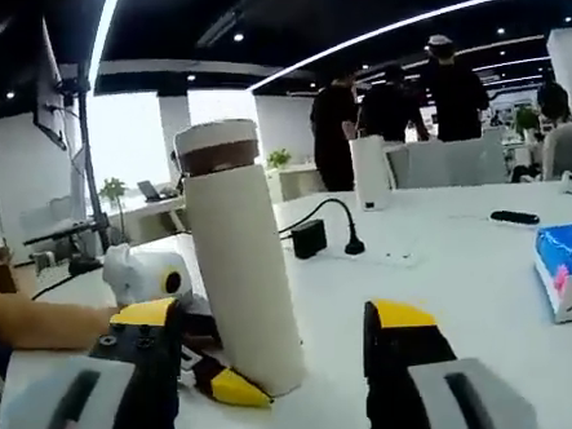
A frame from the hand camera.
distance from camera to point 298,89?
Answer: 559 cm
Checking: how far is point 242,397 from my camera right now?
Answer: 18 cm
Is point 240,253 nearer the camera than point 140,228, or is it the reverse?
Answer: Point 240,253
Quick one: depth of point 257,278?
Answer: 18 cm
